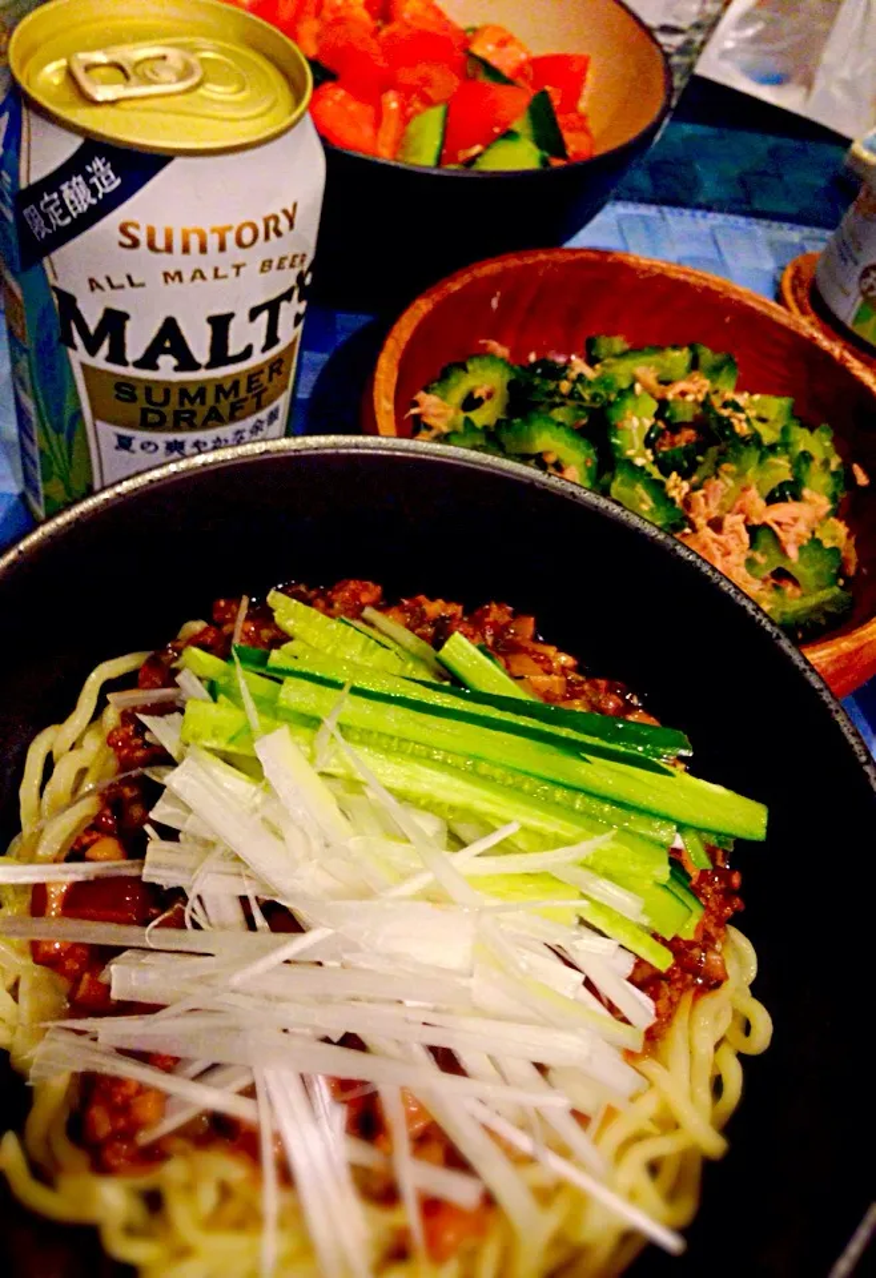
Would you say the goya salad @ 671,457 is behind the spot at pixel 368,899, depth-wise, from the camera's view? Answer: yes
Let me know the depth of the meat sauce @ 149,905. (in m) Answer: 0.267 m
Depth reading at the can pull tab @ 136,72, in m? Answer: 0.289 m
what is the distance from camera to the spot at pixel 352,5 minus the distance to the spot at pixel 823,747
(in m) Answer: 0.199 m
